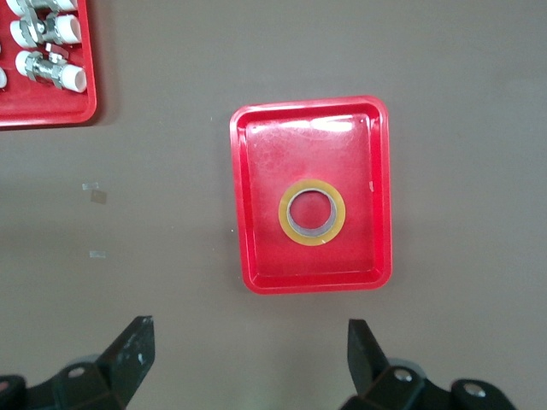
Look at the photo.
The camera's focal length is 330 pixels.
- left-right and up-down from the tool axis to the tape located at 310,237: 75 millimetres to the right; 41 millimetres down.
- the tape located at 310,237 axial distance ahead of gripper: 409 millimetres.
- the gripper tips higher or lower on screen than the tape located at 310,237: Lower.
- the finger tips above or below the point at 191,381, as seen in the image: Above.
